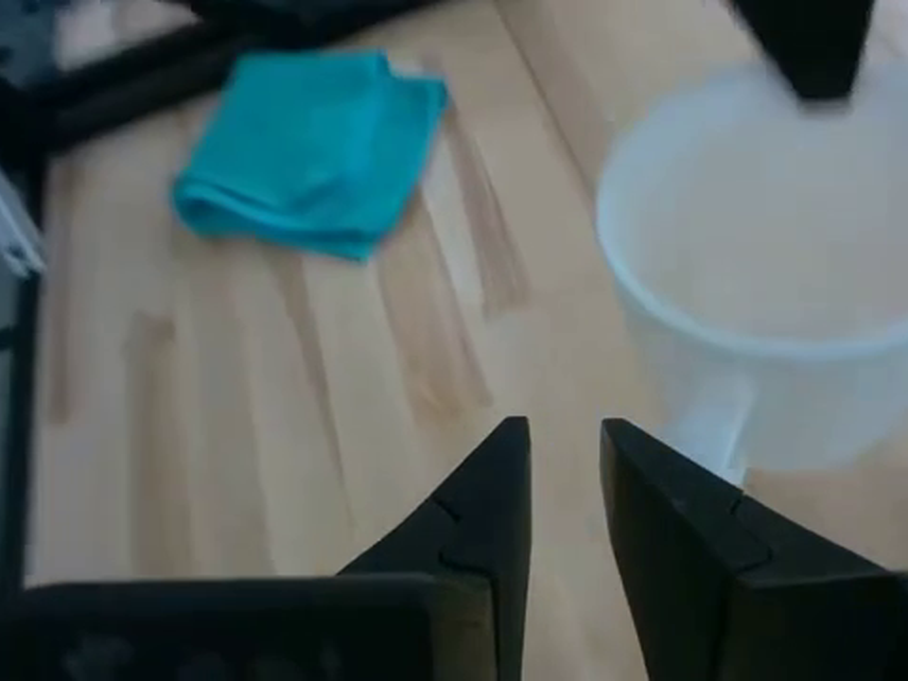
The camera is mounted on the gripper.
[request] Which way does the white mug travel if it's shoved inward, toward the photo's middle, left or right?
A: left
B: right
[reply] A
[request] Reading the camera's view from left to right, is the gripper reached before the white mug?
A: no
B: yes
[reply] B
